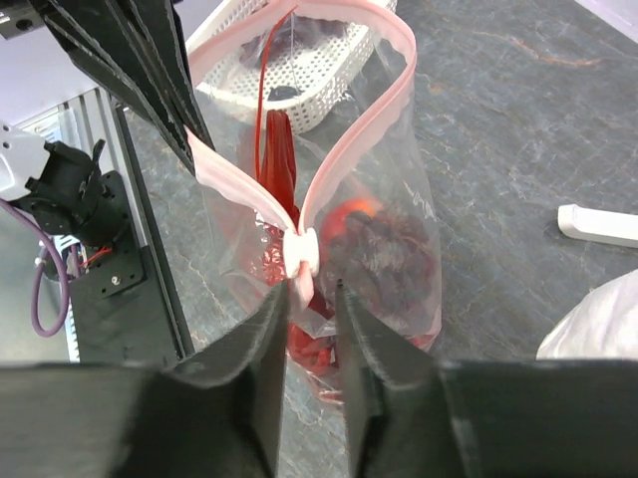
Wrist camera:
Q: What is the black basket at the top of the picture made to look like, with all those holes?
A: The basket is white, not black.
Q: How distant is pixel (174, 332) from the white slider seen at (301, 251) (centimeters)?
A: 38.4cm
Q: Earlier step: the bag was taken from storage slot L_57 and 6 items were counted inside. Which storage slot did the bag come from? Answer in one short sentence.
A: The bag came from storage slot L_57.
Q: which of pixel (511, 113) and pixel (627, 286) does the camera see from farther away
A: pixel (511, 113)
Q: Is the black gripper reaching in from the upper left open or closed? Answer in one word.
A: Closed
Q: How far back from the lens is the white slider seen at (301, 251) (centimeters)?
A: 13.7cm
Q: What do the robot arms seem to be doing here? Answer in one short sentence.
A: They seem to be handling a clear bag with reddish contents, perhaps to open or close it.
